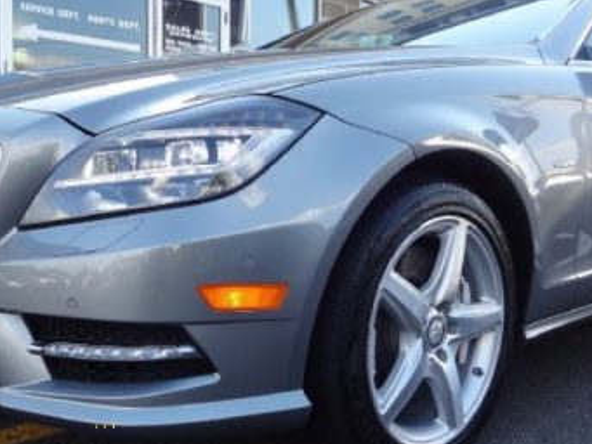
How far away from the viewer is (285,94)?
1.90 metres

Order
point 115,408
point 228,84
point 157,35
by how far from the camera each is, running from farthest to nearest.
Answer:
1. point 157,35
2. point 228,84
3. point 115,408

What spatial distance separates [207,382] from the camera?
1696 millimetres

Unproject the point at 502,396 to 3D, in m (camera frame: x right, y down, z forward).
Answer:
(0.71, 0.60, 2.81)

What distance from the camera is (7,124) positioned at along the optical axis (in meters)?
1.84

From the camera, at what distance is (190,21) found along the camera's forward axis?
8393 millimetres

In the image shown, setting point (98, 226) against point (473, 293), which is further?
point (473, 293)

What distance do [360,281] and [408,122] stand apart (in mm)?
430

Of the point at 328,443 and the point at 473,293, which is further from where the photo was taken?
the point at 473,293

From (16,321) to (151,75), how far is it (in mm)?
746

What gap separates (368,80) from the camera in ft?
6.75

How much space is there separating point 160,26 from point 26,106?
6.41 meters

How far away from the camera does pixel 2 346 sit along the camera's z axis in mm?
1711

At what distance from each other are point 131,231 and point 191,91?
1.44 feet

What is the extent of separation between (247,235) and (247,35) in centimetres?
751

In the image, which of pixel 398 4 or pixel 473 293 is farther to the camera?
pixel 398 4

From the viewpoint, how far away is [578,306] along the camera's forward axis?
2.65 m

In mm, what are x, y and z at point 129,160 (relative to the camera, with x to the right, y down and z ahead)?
(-352, -130, 1745)

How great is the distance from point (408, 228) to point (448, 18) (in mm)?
1189

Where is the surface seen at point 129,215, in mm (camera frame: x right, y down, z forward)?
(-341, -12, 1684)

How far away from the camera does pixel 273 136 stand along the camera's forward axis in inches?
70.8

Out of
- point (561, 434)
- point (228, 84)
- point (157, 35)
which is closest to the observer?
point (228, 84)

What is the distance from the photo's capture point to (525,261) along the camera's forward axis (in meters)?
2.42
